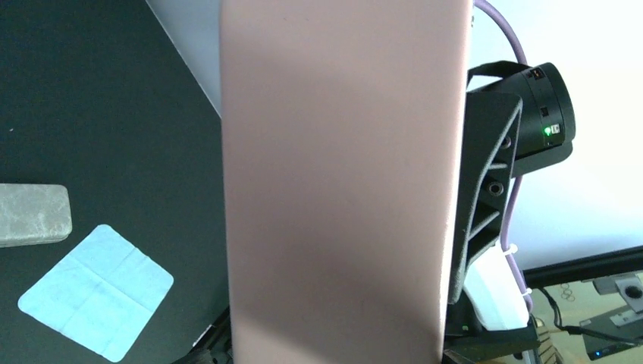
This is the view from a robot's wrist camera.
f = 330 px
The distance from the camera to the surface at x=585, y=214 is 0.614 m.
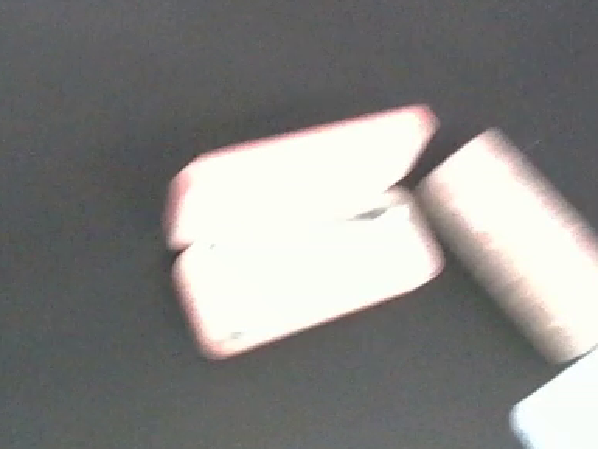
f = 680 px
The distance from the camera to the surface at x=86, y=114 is 0.438 m.
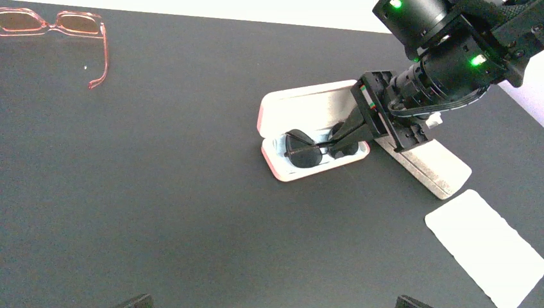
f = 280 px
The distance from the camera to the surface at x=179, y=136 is 0.378 m.
